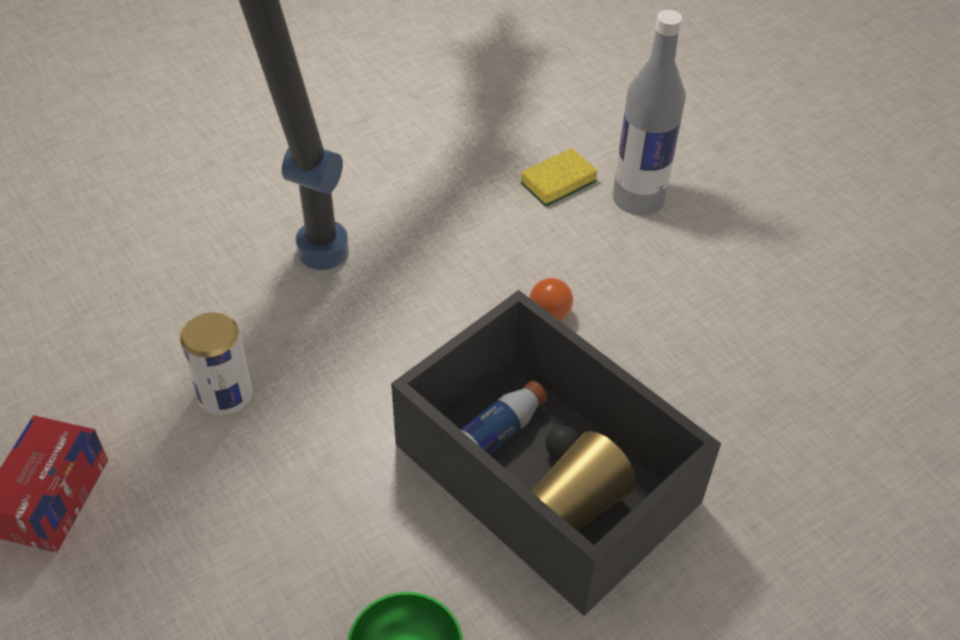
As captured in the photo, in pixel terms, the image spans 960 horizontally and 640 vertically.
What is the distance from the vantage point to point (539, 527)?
3.742 ft

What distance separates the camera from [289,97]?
125.3 centimetres

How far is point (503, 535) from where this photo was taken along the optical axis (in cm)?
122.2

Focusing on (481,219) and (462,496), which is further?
(481,219)

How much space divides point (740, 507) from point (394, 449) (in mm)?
403

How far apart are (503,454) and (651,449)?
0.17 m

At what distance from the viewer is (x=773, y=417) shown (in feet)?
4.43

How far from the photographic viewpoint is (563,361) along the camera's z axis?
1.30m

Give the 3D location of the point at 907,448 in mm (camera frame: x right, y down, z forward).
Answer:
(507, 152, 1324)

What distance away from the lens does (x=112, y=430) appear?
132.2cm

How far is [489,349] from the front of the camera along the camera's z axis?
1.32m

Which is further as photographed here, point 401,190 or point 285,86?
point 401,190

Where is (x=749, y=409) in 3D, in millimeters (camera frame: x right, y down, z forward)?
(327, 109, 1357)

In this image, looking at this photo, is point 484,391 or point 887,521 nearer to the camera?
point 887,521

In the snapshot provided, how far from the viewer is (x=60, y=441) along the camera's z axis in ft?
4.04

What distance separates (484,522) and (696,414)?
30.0 cm

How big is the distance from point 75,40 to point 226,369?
0.83m
